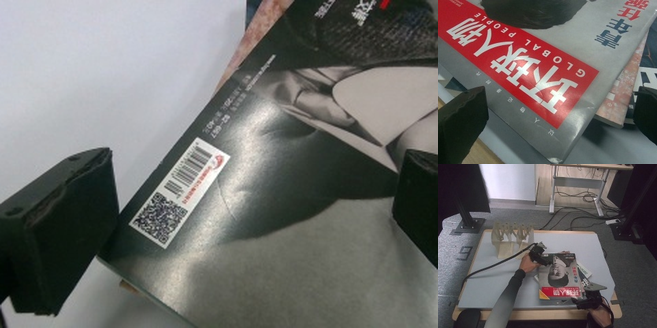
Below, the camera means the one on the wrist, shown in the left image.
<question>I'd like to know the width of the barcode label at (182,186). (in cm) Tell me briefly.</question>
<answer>The real width of the barcode label at (182,186) is roughly 1.4 centimeters.</answer>
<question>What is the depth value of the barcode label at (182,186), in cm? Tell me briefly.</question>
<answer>The barcode label at (182,186) is at a depth of 10.4 centimeters.</answer>
